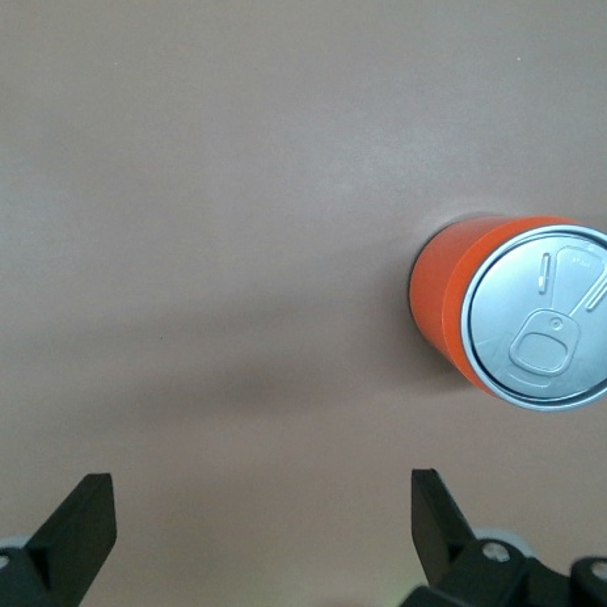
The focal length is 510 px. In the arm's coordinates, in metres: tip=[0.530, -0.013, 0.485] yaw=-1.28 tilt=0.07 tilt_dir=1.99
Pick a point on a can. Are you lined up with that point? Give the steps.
Can: at (534, 304)
Going straight down, the gripper lands at: (311, 292)
Gap right in the picture ≈ 0.200 m
Gap up in the picture ≈ 0.013 m (measured in the arm's xy plane; from this camera angle, the point appears below the landing spot)
Picture right, in the arm's axes = (cos(yaw), sin(yaw)) = (cos(-1.28), sin(-1.28)) = (0.287, -0.958)
Picture up, in the arm's axes = (-sin(yaw), cos(yaw)) = (0.958, 0.287)
Move = gap right × picture right + gap up × picture up = 0.200 × (0.287, -0.958) + 0.013 × (0.958, 0.287) = (0.070, -0.188) m
New position = tip + move = (0.530, -0.013) + (0.070, -0.188) = (0.600, -0.201) m
Length of the move = √(0.070² + (-0.188)²) = 0.201 m
Lined up (within 0.02 m)? 0.201 ≥ 0.02, so no
